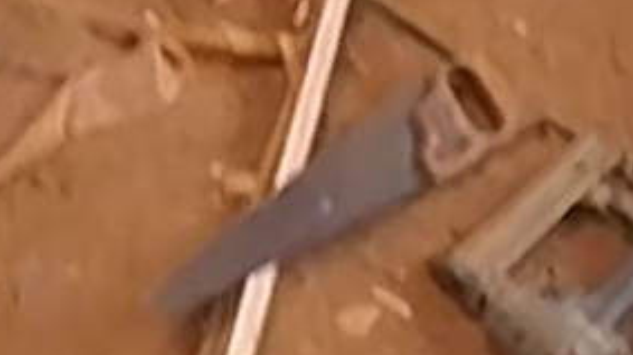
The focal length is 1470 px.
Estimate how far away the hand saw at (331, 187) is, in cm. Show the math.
Edges: (164, 317), (488, 86)
Real span ≈ 32.2 cm
Apparent span = sqrt((488 - 164)^2 + (317 - 86)^2) = 398 px
Depth = focal length * real span / apparent span = 1470 * 32.2 / 398 = 118.9 cm
